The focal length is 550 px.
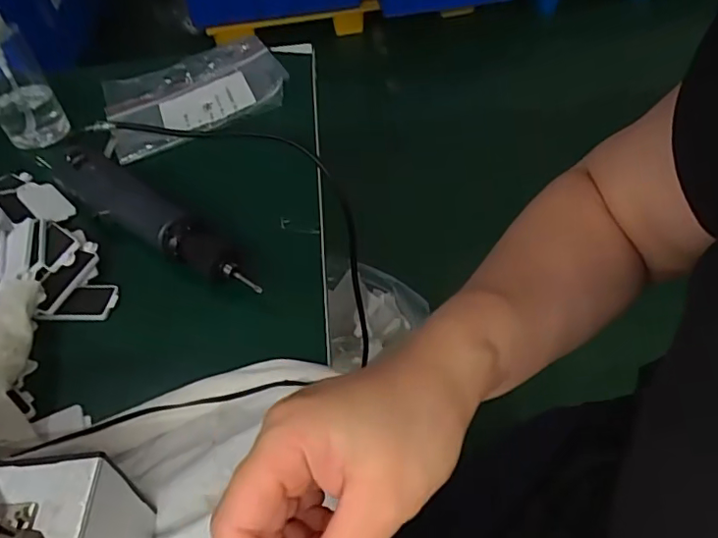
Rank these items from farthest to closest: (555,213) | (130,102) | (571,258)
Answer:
(130,102) > (555,213) > (571,258)

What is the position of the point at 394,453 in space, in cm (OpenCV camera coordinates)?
(1.3, 7.0, 20.9)

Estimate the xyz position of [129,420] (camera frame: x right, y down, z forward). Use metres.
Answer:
(-0.145, 0.096, 0.347)

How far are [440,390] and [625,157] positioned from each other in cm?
19.1

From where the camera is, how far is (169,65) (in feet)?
2.223

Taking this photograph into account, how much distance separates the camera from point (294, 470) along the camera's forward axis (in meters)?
0.204

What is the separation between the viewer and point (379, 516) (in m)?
0.207

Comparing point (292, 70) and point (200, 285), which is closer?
point (200, 285)

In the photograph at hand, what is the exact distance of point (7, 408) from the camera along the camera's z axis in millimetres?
334

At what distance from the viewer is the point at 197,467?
1.069 feet

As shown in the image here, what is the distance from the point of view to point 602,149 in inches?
13.88

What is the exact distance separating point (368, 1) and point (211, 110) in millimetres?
1759

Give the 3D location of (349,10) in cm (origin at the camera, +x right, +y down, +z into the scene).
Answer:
(-4.0, -104.7, 223.1)

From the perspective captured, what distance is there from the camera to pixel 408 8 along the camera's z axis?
85.25 inches

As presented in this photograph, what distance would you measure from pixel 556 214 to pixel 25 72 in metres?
0.554

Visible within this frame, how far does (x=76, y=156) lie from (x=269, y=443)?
411mm

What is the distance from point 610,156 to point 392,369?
21.0 centimetres

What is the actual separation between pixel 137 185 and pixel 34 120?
0.716 feet

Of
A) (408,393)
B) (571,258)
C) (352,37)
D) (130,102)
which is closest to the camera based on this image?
(408,393)

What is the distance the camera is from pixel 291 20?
2.386 m

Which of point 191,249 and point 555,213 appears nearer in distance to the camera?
point 555,213

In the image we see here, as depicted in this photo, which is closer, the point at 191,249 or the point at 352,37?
the point at 191,249

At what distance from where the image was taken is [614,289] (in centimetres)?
31.2
